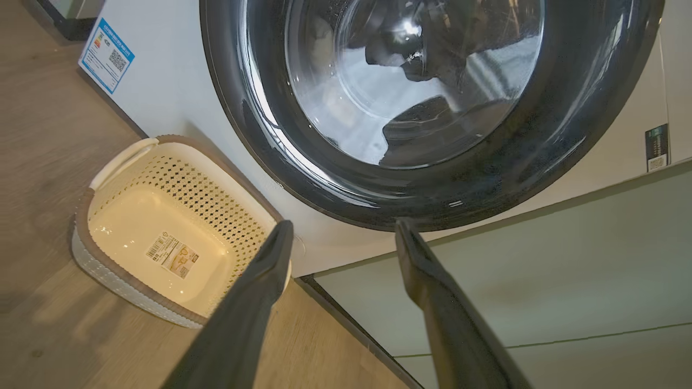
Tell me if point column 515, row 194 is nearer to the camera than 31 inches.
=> Yes.
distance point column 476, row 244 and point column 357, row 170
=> 9.7 inches.
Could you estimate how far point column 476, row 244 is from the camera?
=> 17.9 inches.
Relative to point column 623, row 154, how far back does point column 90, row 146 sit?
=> 5.1 inches.
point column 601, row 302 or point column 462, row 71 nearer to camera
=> Point column 462, row 71.
